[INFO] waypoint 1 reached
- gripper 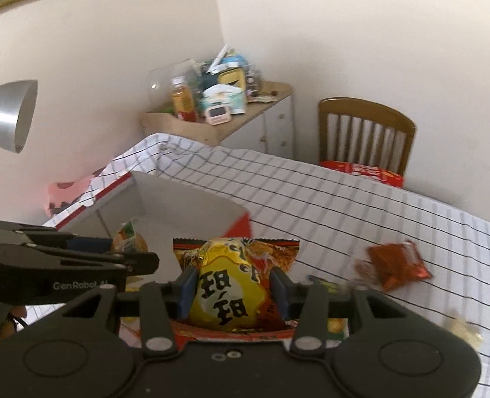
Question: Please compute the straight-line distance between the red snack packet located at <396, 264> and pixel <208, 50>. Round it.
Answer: 115 cm.

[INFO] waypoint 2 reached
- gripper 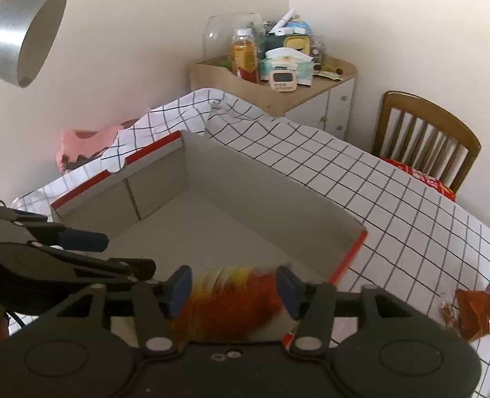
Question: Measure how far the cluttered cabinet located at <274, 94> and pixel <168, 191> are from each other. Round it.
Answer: 37 cm.

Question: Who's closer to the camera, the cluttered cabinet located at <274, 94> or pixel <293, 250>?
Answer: Pixel <293, 250>.

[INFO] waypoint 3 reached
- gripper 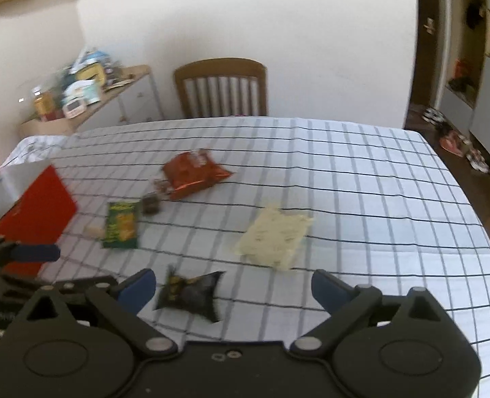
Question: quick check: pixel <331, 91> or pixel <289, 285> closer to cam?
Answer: Pixel <289, 285>.

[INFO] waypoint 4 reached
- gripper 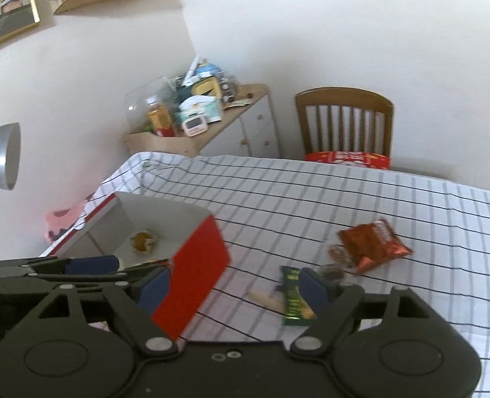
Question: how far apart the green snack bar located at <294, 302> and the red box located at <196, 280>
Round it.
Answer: 14 cm.

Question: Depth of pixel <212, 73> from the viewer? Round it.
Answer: 104 cm.

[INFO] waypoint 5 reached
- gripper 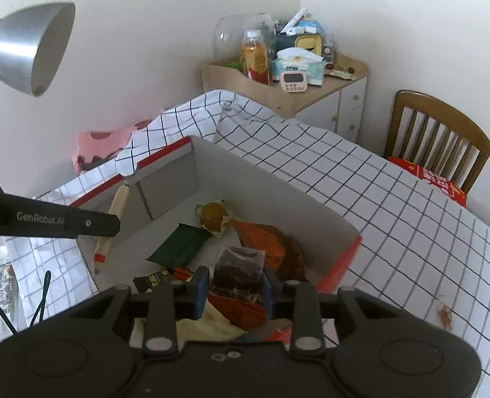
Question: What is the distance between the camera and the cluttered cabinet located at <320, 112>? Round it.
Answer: 70 cm.

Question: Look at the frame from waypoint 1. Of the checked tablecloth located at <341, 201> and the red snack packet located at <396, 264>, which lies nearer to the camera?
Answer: The red snack packet.

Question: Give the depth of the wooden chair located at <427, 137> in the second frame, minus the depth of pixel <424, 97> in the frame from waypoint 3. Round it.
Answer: -139 cm.

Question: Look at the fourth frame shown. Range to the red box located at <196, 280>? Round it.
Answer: 34 cm.

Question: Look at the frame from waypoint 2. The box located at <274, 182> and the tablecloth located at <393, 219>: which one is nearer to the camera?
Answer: The box.

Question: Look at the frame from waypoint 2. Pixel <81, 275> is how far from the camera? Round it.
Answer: 11 cm.

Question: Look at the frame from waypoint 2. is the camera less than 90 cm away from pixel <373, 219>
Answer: Yes.

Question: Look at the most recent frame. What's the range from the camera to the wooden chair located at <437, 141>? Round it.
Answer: 80 cm.

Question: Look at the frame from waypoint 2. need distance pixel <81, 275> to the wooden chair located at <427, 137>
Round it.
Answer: 115 cm.

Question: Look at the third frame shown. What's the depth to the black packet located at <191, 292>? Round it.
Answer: 24 cm.

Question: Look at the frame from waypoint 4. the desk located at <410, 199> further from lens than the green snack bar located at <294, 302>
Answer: Yes.

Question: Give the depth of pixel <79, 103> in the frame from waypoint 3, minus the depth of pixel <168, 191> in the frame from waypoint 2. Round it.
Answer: 36 cm.

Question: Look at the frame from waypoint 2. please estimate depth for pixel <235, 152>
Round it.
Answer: 30 cm.

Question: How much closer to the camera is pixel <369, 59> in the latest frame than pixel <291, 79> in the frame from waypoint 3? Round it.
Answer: 20 cm.

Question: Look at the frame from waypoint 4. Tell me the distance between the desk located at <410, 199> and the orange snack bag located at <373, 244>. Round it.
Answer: 19 cm.

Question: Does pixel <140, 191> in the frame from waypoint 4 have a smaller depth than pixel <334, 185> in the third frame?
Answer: No.

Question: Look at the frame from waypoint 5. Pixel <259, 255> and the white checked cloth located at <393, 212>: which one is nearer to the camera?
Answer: Pixel <259, 255>.

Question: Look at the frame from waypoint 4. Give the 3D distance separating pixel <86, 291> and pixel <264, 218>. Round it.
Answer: 41 cm.

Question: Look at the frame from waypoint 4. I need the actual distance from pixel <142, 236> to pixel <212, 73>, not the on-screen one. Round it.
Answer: 87 cm.

